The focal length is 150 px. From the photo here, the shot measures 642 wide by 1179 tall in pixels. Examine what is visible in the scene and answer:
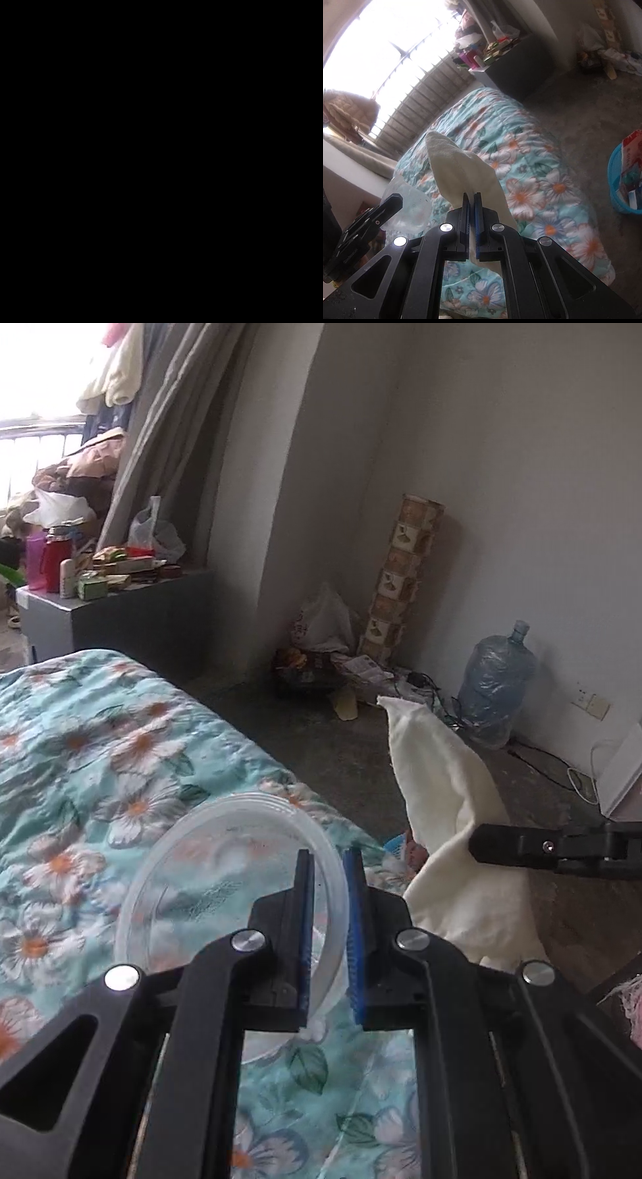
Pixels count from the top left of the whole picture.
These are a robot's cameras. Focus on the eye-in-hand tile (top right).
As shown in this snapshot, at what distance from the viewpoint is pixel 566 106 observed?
867mm

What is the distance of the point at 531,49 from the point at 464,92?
146.6cm

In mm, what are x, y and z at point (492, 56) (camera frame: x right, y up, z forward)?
(81, 743, 903)

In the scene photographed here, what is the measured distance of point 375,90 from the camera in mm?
1759

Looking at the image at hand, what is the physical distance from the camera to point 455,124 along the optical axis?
0.463 meters

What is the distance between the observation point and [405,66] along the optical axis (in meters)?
1.773

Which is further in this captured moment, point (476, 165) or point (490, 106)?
point (490, 106)

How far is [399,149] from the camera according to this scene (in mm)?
2515

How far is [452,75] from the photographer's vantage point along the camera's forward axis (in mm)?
2115

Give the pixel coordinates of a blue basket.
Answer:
[617, 204]

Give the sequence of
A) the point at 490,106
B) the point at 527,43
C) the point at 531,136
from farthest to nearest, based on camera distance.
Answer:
the point at 527,43, the point at 490,106, the point at 531,136

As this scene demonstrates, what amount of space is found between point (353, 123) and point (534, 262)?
2.055m

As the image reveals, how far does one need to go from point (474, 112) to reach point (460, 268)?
1.277 ft

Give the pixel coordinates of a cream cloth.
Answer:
(460, 169)

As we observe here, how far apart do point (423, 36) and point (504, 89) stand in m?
1.744

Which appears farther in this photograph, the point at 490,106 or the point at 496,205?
the point at 490,106

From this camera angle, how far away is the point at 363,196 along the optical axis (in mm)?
1026

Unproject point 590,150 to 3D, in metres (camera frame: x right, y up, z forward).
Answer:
(0.560, 0.050, 0.637)

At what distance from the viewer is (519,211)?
213 mm
